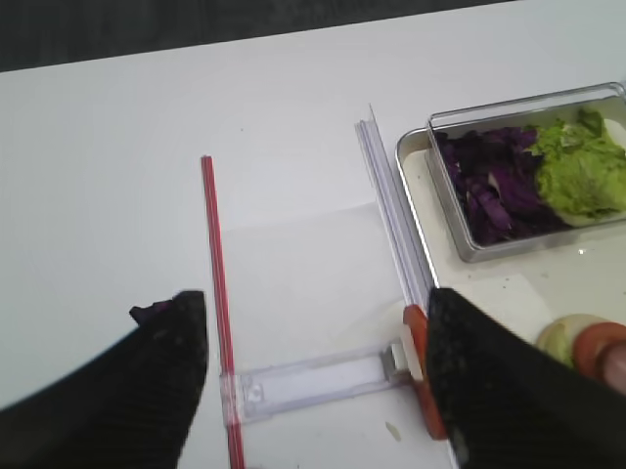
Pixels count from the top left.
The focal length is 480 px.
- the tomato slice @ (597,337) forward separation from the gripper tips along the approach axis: 8.1 inches.
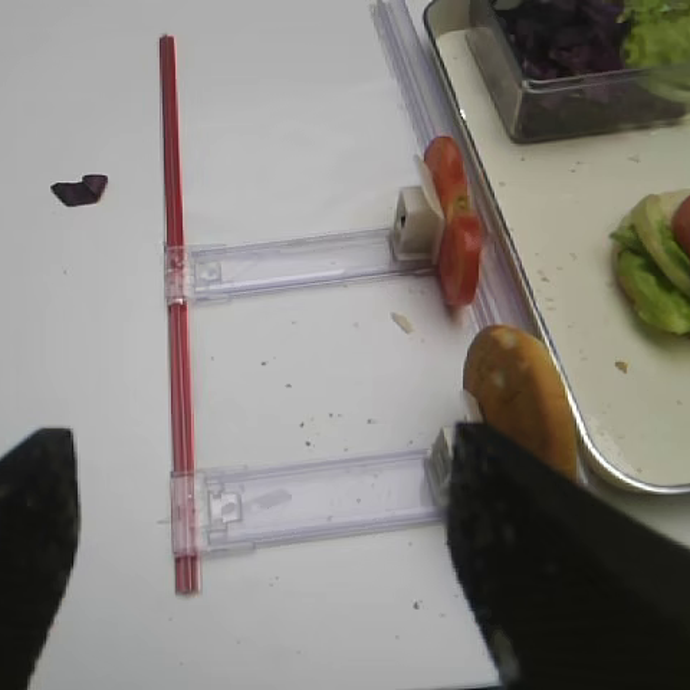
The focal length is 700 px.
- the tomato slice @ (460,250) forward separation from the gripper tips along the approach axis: 9.0 inches.
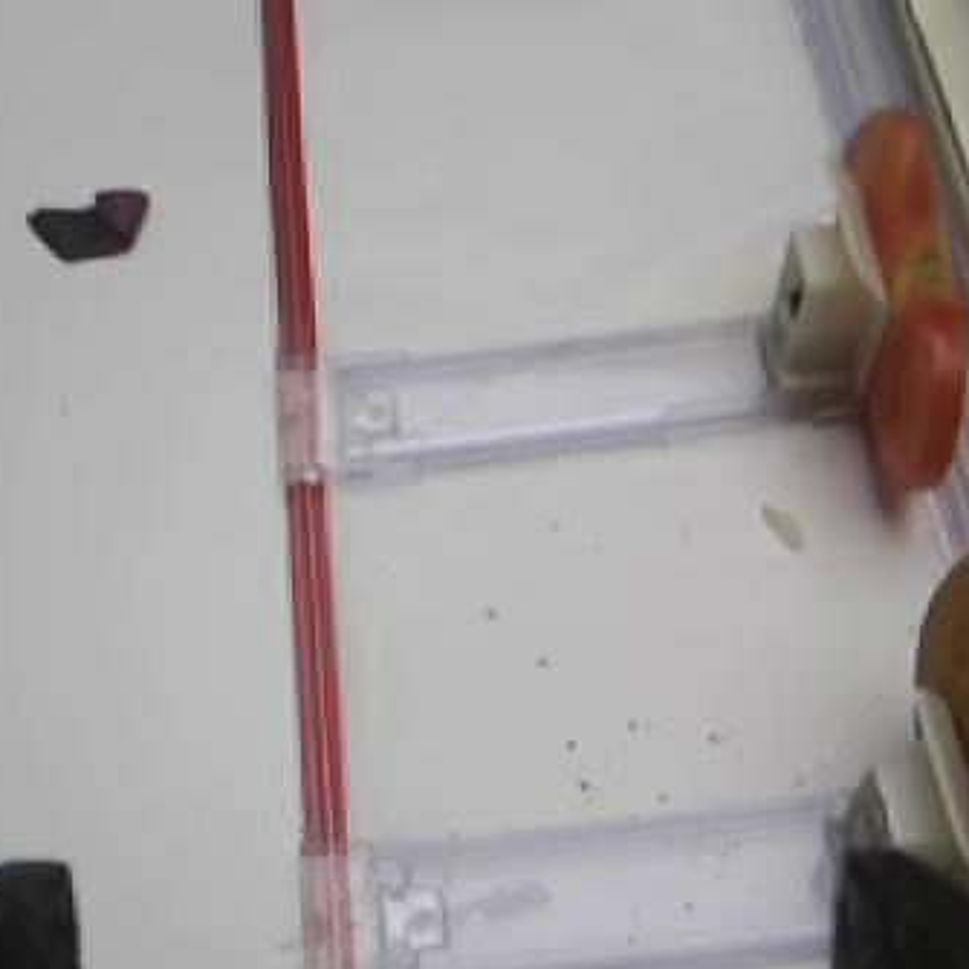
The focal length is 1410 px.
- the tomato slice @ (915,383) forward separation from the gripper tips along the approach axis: 8.6 inches.
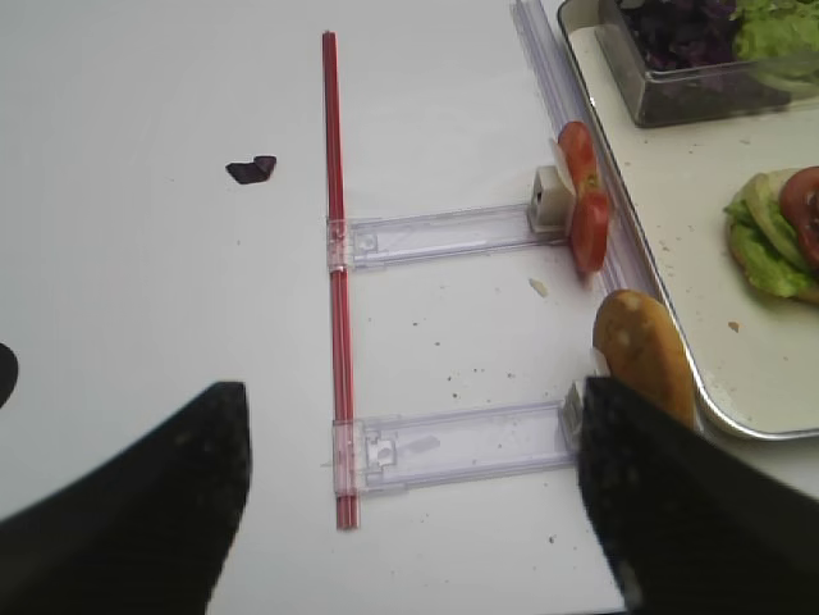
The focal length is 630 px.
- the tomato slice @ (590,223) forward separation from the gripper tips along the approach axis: 9.0 inches.
